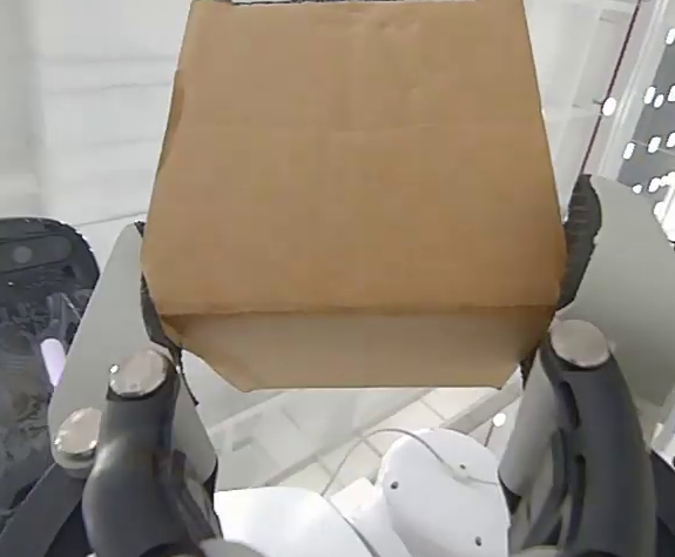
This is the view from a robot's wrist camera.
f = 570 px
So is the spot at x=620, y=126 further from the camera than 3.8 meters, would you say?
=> Yes.
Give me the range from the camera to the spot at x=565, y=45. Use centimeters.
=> 556.2
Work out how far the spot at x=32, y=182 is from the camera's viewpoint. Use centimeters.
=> 390.0
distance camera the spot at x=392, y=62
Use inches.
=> 4.5
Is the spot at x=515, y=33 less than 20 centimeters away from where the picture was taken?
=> Yes.
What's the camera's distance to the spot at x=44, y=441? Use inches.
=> 15.4
